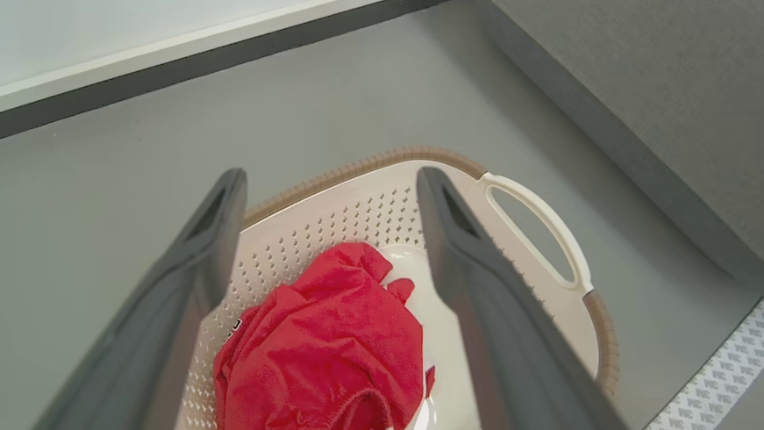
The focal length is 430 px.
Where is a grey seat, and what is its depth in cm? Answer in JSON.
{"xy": [678, 19], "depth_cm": 36.9}
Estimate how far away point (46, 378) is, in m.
0.364
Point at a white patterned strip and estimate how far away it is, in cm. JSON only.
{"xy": [717, 384], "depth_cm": 39.9}
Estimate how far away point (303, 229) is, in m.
0.356
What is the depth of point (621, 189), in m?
0.517
